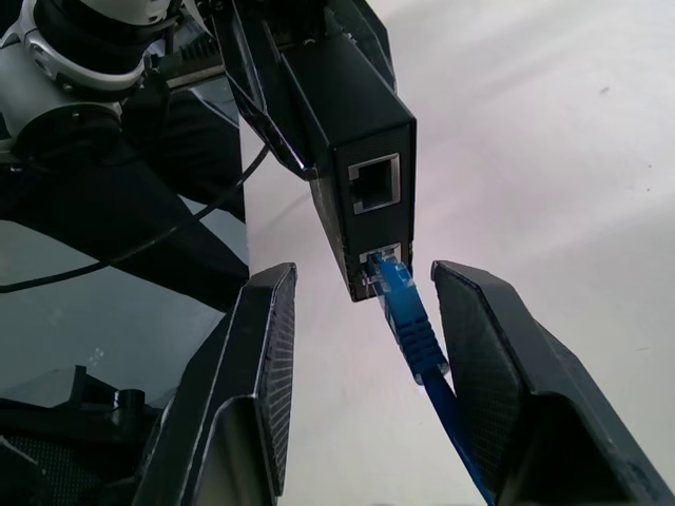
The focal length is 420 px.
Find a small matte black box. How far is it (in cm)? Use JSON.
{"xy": [353, 173], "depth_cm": 8.2}
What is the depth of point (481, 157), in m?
0.239
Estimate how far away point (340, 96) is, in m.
0.085
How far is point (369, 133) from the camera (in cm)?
7.7
